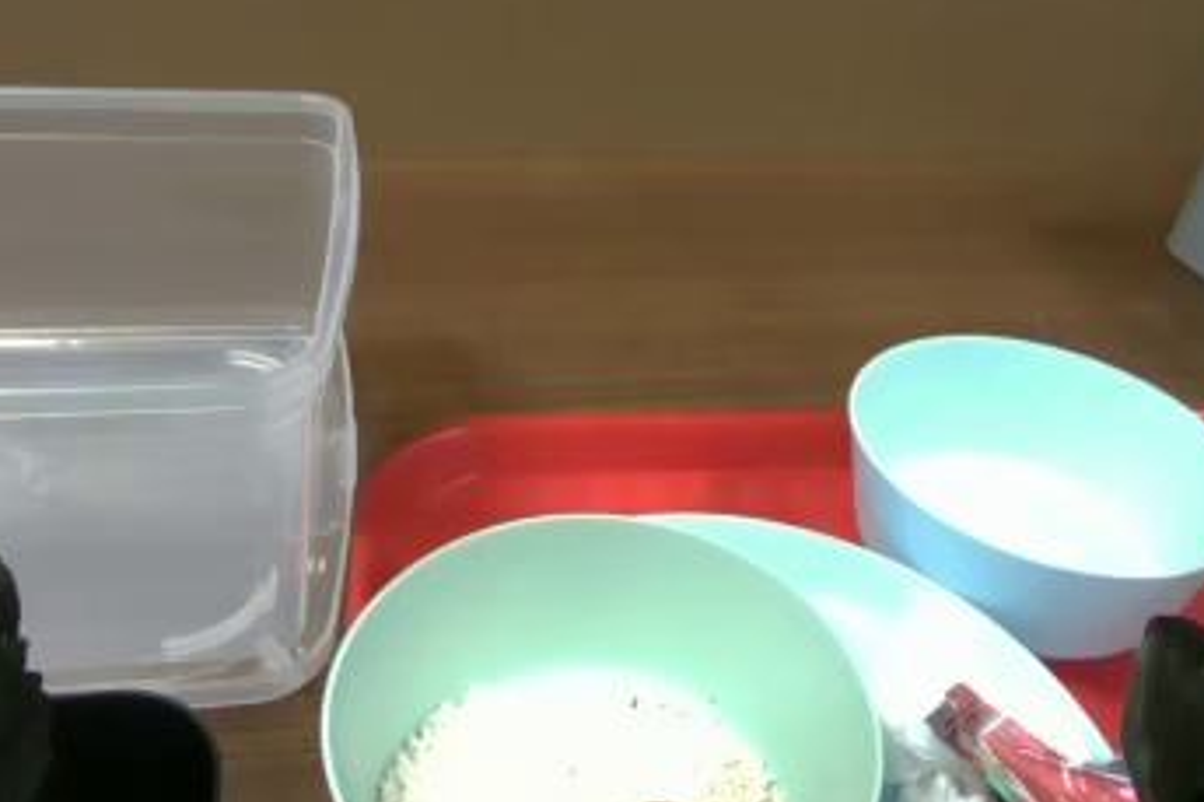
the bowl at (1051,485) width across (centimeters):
11.6
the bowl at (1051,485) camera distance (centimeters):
39.5
